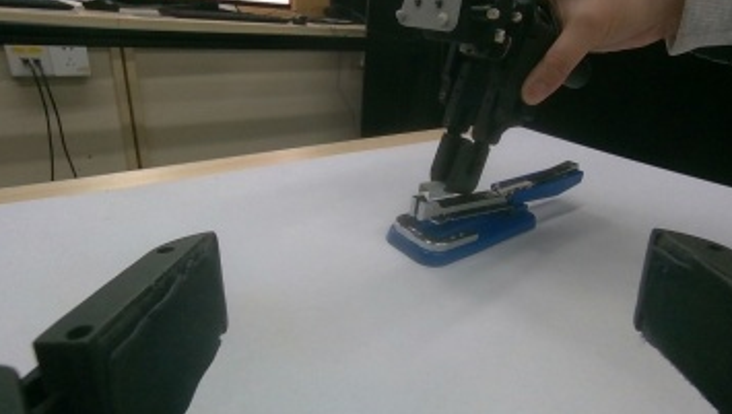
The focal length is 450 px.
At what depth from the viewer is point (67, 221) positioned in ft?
1.099

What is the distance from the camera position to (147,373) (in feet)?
0.218

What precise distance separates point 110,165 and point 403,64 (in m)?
0.894

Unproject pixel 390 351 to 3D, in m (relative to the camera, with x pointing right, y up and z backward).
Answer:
(0.013, -0.077, -0.236)

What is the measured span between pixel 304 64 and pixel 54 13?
0.720m

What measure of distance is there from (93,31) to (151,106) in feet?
0.883

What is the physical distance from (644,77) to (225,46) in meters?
1.037

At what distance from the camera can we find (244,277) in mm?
290

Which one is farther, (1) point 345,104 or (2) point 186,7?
(1) point 345,104

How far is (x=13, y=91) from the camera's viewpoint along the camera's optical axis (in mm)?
1133

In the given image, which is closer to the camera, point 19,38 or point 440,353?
point 440,353

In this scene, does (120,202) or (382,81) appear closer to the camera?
(120,202)

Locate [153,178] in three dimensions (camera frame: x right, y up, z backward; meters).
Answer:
(-0.202, 0.027, -0.435)

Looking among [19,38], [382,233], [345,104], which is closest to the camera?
[382,233]

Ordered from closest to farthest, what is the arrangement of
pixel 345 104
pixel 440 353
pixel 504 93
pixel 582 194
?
pixel 440 353 → pixel 504 93 → pixel 582 194 → pixel 345 104

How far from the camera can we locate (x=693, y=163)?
0.745m

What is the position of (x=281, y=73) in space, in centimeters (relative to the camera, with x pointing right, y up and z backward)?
(-28.2, 45.1, -153.5)

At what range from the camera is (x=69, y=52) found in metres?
1.154

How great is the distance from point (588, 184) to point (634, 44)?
23.4cm

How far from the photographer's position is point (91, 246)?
30.8cm

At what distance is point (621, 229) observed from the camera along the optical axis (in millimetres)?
399

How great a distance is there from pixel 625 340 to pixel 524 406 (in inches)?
3.69

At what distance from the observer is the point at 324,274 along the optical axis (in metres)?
0.298
